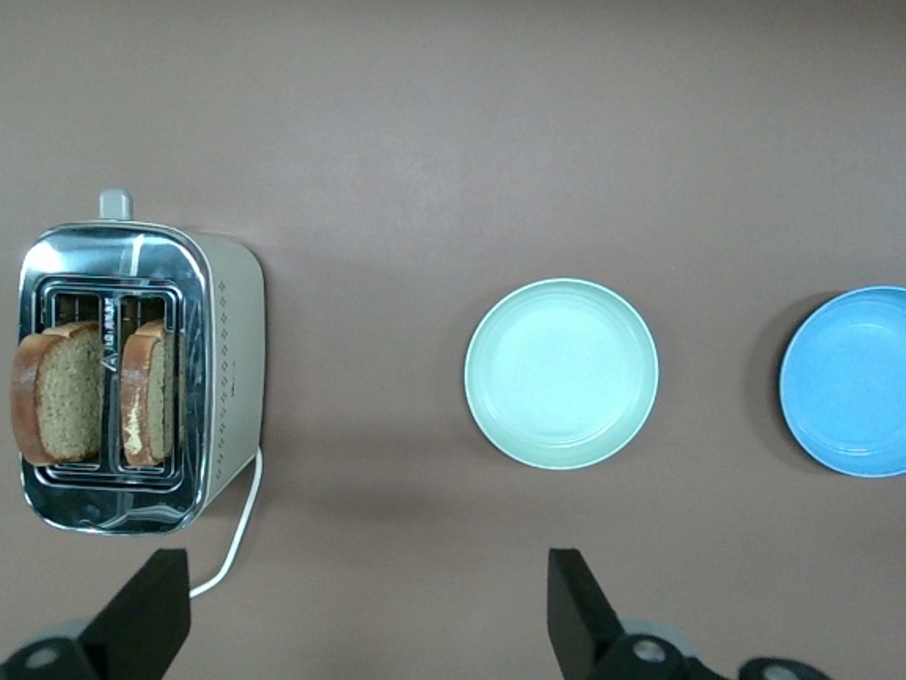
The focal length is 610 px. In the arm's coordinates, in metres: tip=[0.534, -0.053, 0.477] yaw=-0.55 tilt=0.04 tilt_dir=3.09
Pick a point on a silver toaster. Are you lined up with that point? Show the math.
Silver toaster: pixel (118, 274)
Spot straight below the gripper: (416, 337)
Error right in the picture ≈ -0.222 m
Error up in the picture ≈ 0.075 m
Picture right, in the arm's axes = (cos(yaw), sin(yaw)) = (cos(-0.55), sin(-0.55)) = (0.853, -0.523)
Picture up, in the arm's axes = (-sin(yaw), cos(yaw)) = (0.523, 0.853)
Move = error right × picture right + error up × picture up = -0.222 × (0.853, -0.523) + 0.075 × (0.523, 0.853) = (-0.150, 0.180) m
Target = tip + move = (0.534, -0.053) + (-0.150, 0.180) = (0.384, 0.127) m
Distance to move = √((-0.150)² + 0.180²) = 0.234 m
Lined up (within 0.02 m)? 0.234 ≥ 0.02, so no
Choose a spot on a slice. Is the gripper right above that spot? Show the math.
Slice: pixel (55, 393)
Spot straight below the gripper: (416, 337)
Error right in the picture ≈ -0.262 m
Error up in the picture ≈ -0.011 m
Picture right, in the arm's axes = (cos(yaw), sin(yaw)) = (cos(-0.55), sin(-0.55)) = (0.853, -0.523)
Picture up, in the arm's axes = (-sin(yaw), cos(yaw)) = (0.523, 0.853)
Move = error right × picture right + error up × picture up = -0.262 × (0.853, -0.523) + (-0.011) × (0.523, 0.853) = (-0.229, 0.128) m
Target = tip + move = (0.534, -0.053) + (-0.229, 0.128) = (0.305, 0.075) m
Distance to move = √((-0.229)² + 0.128²) = 0.262 m
Lined up (within 0.02 m)? 0.262 ≥ 0.02, so no
